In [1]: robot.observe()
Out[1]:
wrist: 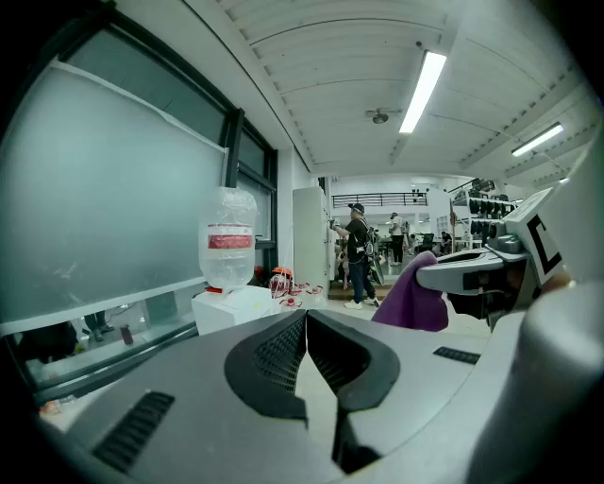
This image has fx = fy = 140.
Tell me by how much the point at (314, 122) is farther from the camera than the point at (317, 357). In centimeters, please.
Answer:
170.9 cm.
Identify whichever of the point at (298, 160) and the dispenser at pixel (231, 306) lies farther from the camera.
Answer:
The point at (298, 160).
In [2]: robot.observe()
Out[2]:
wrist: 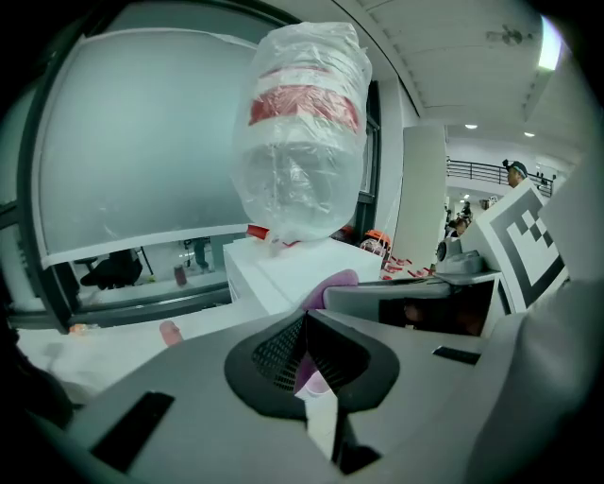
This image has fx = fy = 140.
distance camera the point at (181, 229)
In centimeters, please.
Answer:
56.1 cm.
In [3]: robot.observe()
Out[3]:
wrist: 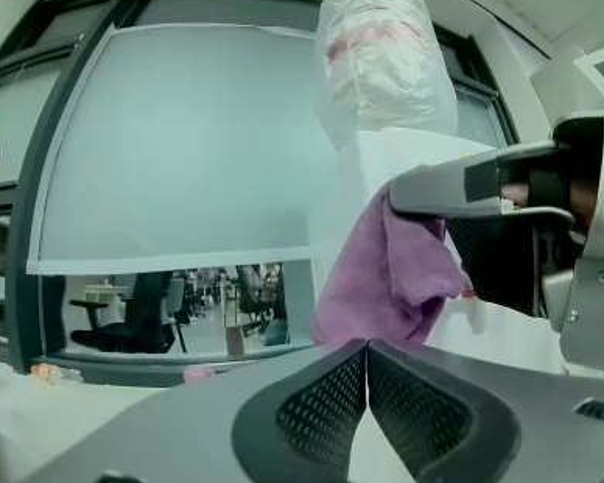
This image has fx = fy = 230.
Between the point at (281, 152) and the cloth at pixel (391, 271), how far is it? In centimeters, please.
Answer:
88.0 cm.
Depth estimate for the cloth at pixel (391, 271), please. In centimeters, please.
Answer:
14.1 cm.
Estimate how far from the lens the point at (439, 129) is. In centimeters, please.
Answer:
28.9 cm.
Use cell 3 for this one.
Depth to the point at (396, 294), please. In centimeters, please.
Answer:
13.7 cm.
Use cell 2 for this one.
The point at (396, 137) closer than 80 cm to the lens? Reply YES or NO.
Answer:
NO.
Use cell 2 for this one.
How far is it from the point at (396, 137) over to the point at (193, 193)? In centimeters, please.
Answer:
178.6 cm.
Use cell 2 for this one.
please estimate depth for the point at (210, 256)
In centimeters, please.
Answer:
81.7 cm.
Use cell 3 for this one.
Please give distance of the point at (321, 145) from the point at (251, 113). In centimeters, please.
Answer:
32.9 cm.
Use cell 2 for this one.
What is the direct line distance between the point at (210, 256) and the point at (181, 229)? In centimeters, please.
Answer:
30.0 cm.
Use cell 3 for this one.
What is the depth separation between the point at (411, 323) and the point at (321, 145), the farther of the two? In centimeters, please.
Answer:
81.6 cm.
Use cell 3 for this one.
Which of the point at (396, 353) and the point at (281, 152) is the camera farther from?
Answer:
The point at (281, 152).
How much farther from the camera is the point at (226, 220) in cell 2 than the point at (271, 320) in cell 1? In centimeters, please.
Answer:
60.3 cm.
